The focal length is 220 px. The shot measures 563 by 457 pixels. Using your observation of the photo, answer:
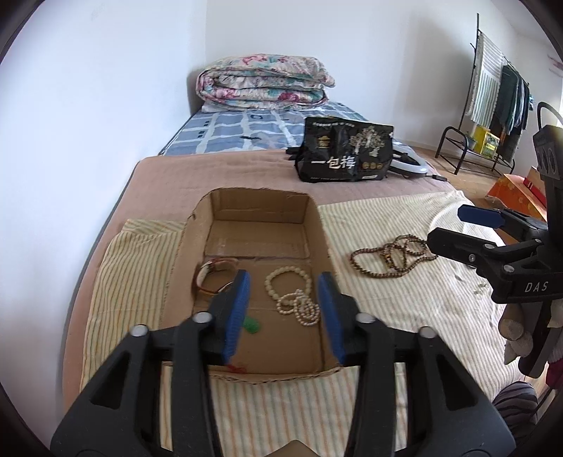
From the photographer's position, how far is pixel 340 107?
1.31 m

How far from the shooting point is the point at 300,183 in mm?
480

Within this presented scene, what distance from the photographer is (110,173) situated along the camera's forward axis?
0.36m

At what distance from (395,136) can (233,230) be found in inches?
79.87

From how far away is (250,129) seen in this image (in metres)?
0.77

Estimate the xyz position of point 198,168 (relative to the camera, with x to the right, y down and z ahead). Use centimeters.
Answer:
(-20.8, -13.2, 50.1)

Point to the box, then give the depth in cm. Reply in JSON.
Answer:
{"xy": [260, 252], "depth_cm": 31.1}

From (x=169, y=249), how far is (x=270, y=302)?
6.91 inches

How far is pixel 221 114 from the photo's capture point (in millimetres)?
978

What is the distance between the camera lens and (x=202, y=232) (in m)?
0.31

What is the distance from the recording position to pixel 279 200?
1.123 ft

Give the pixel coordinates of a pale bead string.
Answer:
[293, 297]

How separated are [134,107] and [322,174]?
53.4 centimetres

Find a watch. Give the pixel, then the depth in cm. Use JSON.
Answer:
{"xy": [214, 276], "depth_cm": 27.5}

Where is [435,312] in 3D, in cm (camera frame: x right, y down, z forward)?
(23.1, 13.7, 24.6)

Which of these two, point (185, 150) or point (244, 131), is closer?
point (185, 150)

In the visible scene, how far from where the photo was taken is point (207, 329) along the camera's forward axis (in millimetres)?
72

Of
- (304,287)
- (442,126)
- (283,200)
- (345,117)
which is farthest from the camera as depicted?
(442,126)

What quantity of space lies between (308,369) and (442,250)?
0.18 m

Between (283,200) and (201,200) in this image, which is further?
(283,200)
